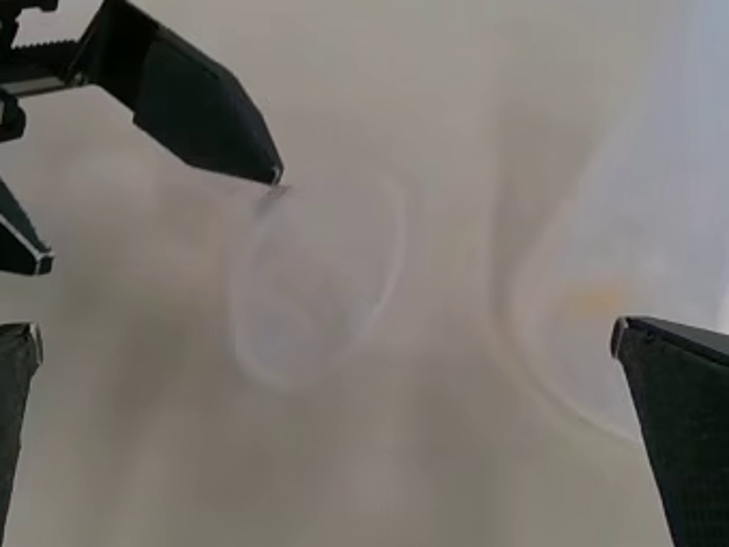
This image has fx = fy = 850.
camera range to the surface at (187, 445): 21.0 cm.
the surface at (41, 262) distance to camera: 14.4 cm.
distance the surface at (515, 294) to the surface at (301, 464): 9.0 cm.
